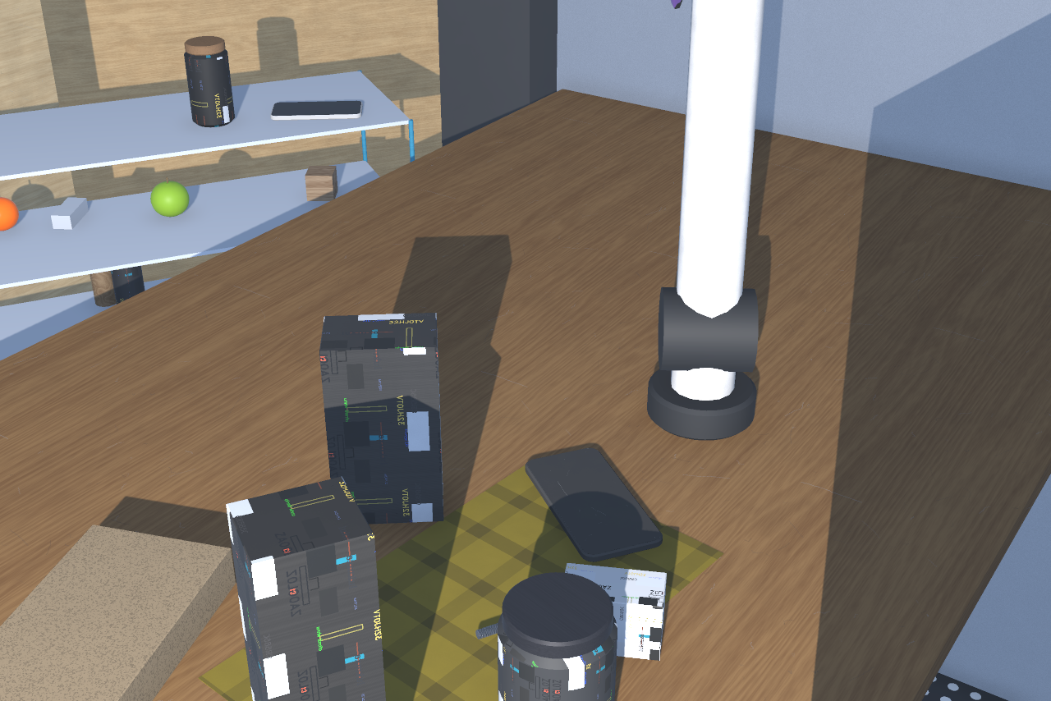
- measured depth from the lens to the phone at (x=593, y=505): 1193 mm
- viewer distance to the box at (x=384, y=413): 1124 mm
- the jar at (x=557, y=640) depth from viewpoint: 898 mm
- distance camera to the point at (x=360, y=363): 1099 mm
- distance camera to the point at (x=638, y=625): 1012 mm
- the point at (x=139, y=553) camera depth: 1083 mm
